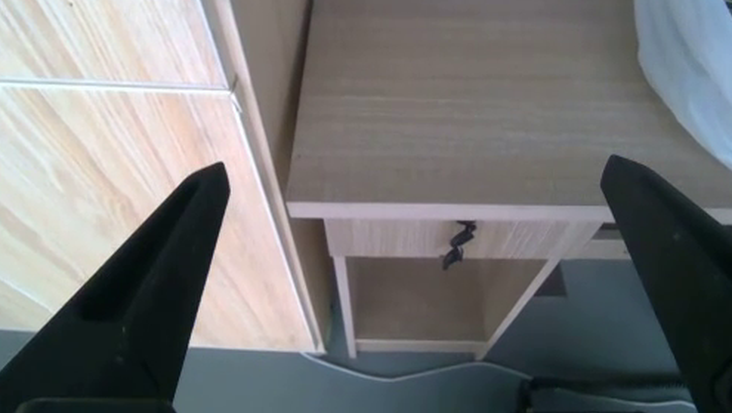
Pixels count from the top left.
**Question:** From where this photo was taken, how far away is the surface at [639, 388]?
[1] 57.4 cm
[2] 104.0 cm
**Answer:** 2

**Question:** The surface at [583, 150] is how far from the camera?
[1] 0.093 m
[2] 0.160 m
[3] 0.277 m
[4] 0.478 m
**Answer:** 4

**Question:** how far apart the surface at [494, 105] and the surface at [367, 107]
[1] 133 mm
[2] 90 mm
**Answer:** 1

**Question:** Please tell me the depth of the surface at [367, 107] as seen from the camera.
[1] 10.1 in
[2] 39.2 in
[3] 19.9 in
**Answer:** 3

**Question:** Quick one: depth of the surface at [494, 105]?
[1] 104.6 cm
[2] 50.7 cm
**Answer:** 2

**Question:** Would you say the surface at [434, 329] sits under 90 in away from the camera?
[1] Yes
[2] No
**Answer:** 1

